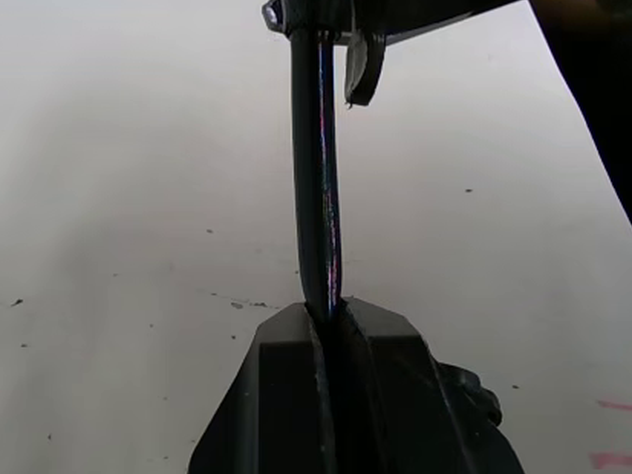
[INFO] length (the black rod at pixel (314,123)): 47 millimeters
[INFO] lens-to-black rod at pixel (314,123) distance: 94 millimeters
